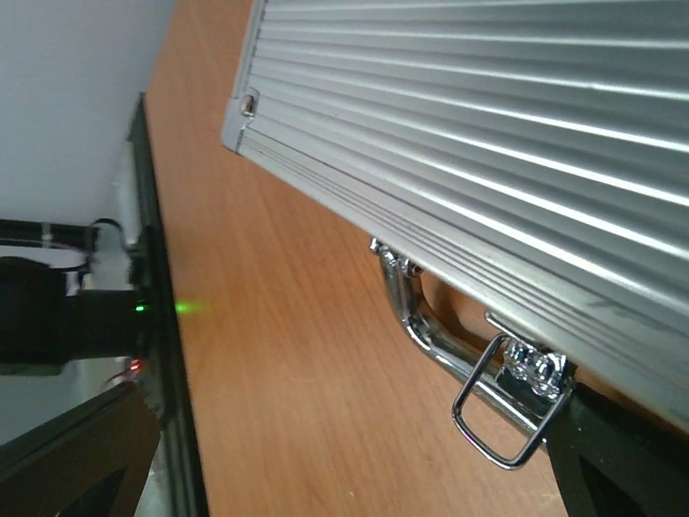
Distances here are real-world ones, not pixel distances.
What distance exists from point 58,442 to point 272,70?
9.4 cm

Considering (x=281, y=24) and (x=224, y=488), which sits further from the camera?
(x=224, y=488)

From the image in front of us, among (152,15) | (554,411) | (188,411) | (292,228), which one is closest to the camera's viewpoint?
(554,411)

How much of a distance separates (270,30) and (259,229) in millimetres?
143

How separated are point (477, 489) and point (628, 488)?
0.066 meters

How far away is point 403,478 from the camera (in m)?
0.149

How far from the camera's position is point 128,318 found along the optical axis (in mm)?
376

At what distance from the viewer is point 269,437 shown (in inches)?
8.72

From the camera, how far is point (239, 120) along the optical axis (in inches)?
4.82

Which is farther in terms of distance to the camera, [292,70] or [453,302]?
[453,302]

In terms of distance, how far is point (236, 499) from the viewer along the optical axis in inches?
9.75

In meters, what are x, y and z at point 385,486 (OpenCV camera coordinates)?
(0.015, 0.084, 0.155)

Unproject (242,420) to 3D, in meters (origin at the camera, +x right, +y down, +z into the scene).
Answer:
(-0.060, 0.096, 0.247)

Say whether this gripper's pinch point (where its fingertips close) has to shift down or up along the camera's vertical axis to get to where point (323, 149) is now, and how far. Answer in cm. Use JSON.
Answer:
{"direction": "up", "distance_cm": 5.7}

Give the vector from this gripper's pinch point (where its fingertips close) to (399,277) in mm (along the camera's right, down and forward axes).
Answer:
(16, -28, 33)

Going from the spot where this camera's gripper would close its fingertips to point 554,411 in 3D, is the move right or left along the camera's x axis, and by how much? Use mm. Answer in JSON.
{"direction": "right", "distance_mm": 43}

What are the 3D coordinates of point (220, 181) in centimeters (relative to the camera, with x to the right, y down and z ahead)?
(-8.8, -5.4, 29.8)

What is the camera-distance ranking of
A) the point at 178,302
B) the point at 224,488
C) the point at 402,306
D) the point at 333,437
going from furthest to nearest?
1. the point at 178,302
2. the point at 224,488
3. the point at 333,437
4. the point at 402,306

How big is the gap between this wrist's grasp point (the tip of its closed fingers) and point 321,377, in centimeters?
9.8

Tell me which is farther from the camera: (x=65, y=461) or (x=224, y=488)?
(x=224, y=488)

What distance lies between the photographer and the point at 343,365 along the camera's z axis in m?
0.178

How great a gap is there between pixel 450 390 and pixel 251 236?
159 millimetres

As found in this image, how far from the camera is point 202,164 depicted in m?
0.328

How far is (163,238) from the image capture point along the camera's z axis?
0.403 meters

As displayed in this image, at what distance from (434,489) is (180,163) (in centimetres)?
33.4

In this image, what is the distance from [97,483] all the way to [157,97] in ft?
1.521

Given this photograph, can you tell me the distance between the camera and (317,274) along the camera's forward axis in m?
0.198
